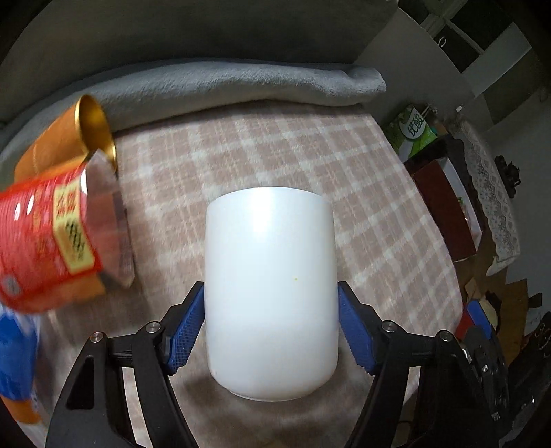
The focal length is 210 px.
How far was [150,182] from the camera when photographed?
147mm

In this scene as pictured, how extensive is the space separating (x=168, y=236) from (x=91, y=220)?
0.077 m

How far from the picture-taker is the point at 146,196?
5.62 inches

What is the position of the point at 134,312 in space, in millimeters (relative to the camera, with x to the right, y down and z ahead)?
(-94, 57, 116)

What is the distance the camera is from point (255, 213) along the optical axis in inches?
3.43

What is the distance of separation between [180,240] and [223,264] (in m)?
0.070

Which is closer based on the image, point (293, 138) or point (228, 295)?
point (228, 295)

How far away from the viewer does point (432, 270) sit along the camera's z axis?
206mm

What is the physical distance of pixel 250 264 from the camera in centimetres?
8.3

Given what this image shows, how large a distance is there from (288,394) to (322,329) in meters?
0.033

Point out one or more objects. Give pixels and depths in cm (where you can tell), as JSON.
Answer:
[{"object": "red snack bag", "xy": [45, 237]}, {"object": "white plastic cup", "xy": [270, 289], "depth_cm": 8.0}, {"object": "pink checked blanket", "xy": [344, 179], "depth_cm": 20.5}, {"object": "orange-gold tin", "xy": [75, 137]}, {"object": "rolled grey blanket", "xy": [240, 86], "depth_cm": 16.4}]

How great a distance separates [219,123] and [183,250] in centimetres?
12.4

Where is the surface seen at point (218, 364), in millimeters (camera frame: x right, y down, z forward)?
(-24, 62, 81)

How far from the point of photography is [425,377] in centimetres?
5.3

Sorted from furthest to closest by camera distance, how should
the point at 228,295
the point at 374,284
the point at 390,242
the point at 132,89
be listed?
the point at 390,242, the point at 374,284, the point at 132,89, the point at 228,295

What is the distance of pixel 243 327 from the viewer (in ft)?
0.259

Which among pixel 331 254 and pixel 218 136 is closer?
pixel 331 254

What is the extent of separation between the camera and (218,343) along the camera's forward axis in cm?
8.3
